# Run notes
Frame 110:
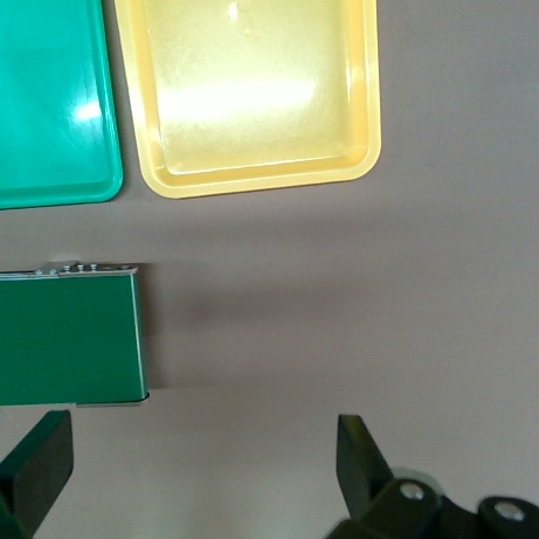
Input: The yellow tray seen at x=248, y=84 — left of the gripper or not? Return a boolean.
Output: false
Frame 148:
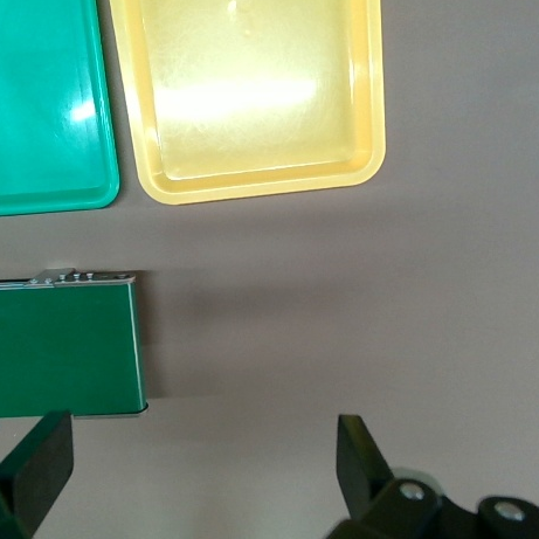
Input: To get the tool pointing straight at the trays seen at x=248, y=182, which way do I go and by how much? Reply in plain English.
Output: In the wrist camera view, aligning the jaws with the trays seen at x=248, y=182 takes a move of 0.024 m right and 0.105 m up.
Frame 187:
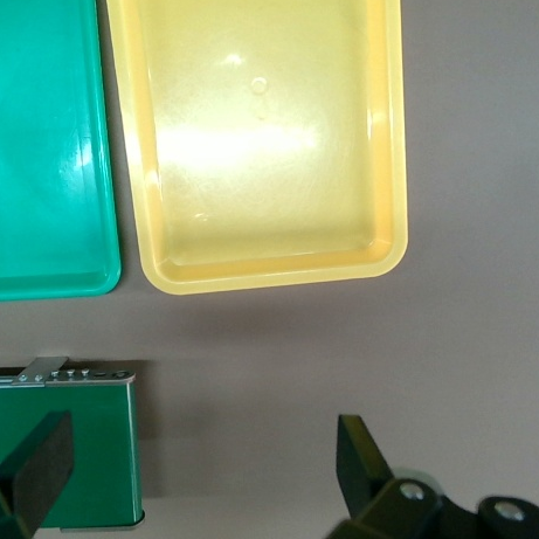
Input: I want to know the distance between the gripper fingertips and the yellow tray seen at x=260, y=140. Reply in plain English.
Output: Distance from the claw tips to the yellow tray seen at x=260, y=140 is estimated at 0.341 m.
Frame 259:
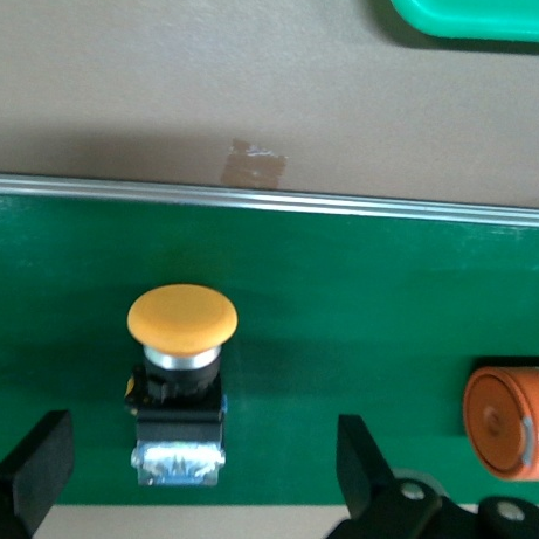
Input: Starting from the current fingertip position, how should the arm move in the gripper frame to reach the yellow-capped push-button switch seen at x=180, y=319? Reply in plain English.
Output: Relative to the gripper's fingertips, the yellow-capped push-button switch seen at x=180, y=319 is positioned 0.010 m left, 0.039 m up and 0.001 m back.
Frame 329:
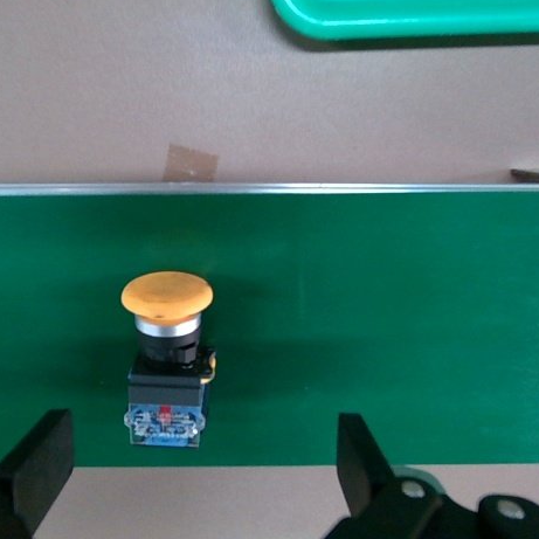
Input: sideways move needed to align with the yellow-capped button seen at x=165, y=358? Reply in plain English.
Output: The arm's lateral step to align the jaws with the yellow-capped button seen at x=165, y=358 is 0.021 m left.
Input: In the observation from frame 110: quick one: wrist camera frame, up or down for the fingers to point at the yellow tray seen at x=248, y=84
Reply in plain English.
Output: Aiming the end effector at the yellow tray seen at x=248, y=84 requires, in the camera image, a move up.
